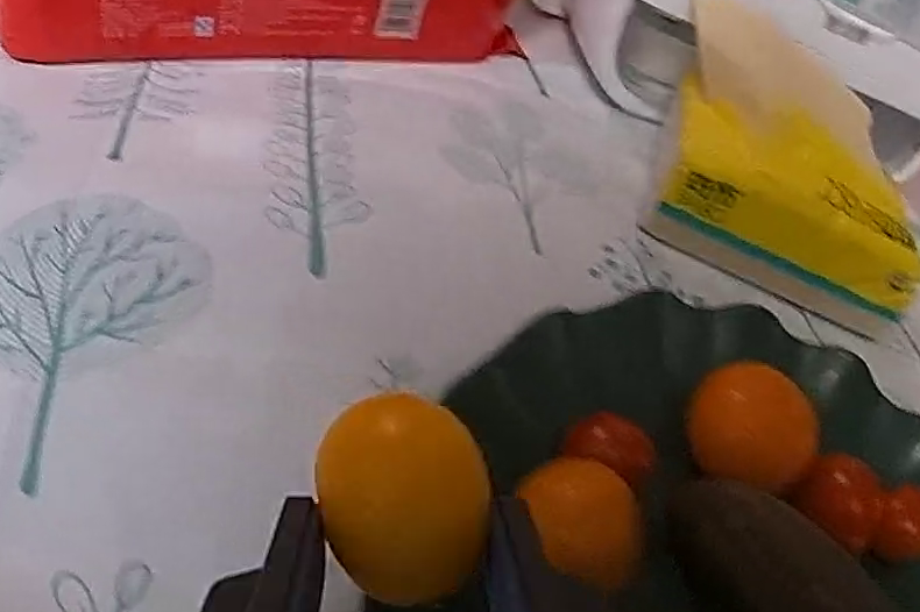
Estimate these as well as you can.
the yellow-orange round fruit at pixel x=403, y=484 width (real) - 1.1 inches.
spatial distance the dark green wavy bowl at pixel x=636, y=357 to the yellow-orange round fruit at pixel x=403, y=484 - 5.6 inches.
